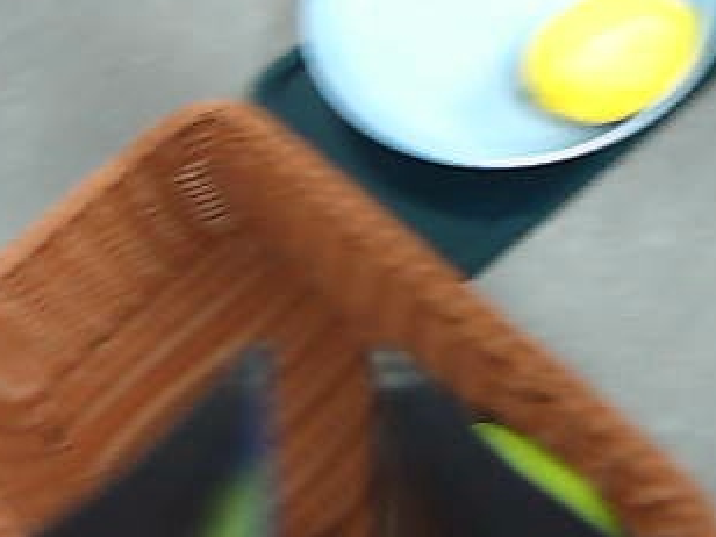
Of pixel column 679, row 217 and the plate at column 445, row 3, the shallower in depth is pixel column 679, row 217.
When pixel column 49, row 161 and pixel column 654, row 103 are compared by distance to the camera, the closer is pixel column 654, row 103.
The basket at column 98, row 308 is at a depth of 49 centimeters.
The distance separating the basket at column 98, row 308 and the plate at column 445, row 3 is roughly 24 centimeters.
